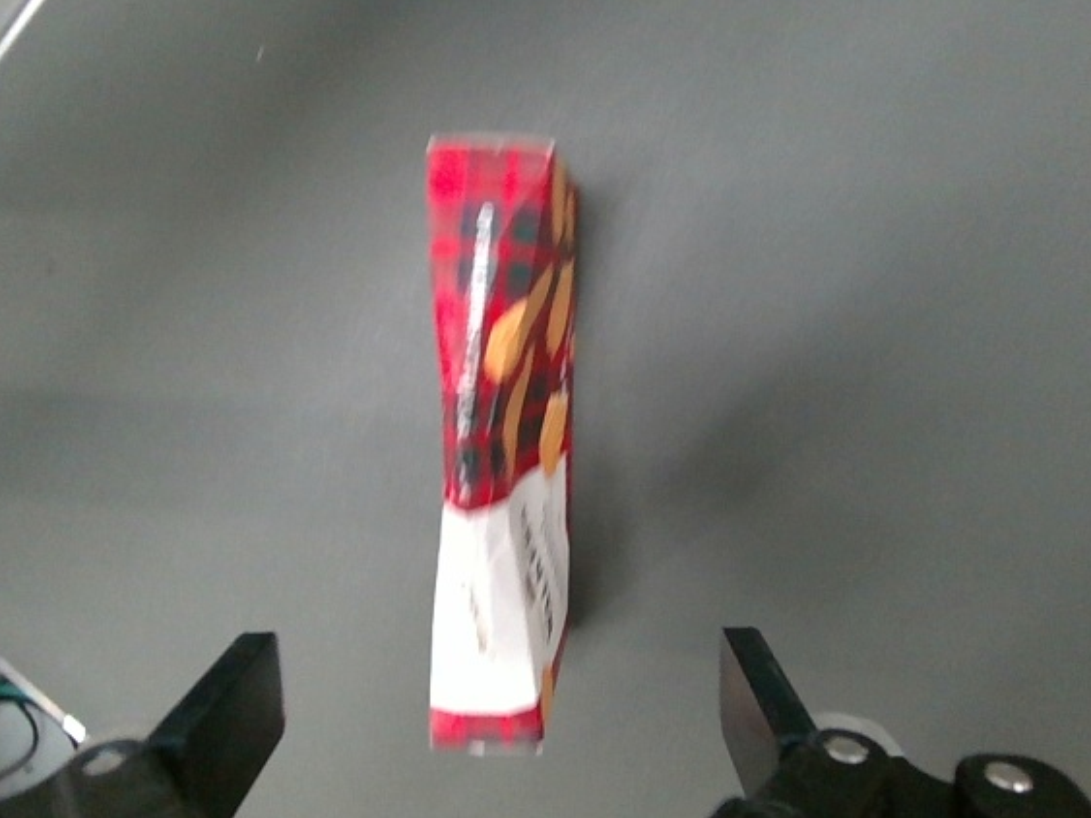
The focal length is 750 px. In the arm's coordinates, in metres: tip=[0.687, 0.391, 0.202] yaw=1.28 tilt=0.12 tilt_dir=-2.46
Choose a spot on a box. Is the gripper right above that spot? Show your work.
Box: at (504, 444)
Spot straight below the gripper: (557, 477)
Error right in the image ≈ -0.013 m
Error up in the image ≈ 0.024 m
Image right, in the arm's axes = (cos(yaw), sin(yaw)) = (cos(1.28), sin(1.28)) = (0.287, 0.958)
Image up, in the arm's axes = (-sin(yaw), cos(yaw)) = (-0.958, 0.287)
Move = error right × image right + error up × image up = -0.013 × (0.287, 0.958) + 0.024 × (-0.958, 0.287) = (-0.027, -0.006) m
Goal = tip + move = (0.687, 0.391) + (-0.027, -0.006) = (0.660, 0.385) m
Length of the move = √((-0.027)² + (-0.006)²) = 0.028 m
Lined up (within 0.02 m)? 0.028 ≥ 0.02, so no
